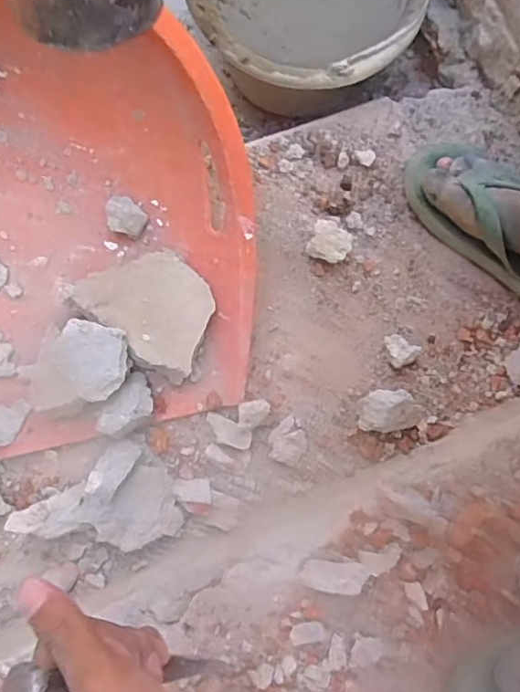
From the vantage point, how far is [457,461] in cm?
44.0

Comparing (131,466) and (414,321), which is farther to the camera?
(414,321)

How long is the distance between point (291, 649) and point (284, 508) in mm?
157

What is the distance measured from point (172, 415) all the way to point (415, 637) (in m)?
0.281

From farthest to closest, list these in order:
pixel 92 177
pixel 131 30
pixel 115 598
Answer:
pixel 92 177 → pixel 115 598 → pixel 131 30

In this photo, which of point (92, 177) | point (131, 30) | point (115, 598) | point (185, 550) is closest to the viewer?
point (131, 30)

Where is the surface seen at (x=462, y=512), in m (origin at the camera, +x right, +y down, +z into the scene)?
(0.146, 0.120, 0.424)

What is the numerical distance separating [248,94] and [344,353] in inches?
14.60

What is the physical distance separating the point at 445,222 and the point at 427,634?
382 mm

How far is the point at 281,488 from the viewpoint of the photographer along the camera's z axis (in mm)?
557

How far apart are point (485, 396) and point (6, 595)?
1.619 ft

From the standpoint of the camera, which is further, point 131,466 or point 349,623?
point 131,466

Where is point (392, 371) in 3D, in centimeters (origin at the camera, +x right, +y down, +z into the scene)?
(13.3, 2.5, 58.5)

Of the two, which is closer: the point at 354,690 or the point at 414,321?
the point at 354,690

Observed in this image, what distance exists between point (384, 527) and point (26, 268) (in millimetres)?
407

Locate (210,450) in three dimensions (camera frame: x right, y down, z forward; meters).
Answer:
(-0.048, 0.101, 0.563)

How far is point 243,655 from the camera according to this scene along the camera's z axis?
1.309 ft

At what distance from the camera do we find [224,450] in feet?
1.850

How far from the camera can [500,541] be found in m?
0.425

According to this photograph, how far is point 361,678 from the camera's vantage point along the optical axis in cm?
40.5

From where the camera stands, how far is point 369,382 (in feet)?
1.920

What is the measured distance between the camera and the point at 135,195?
0.590m

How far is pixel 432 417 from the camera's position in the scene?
57.9 centimetres
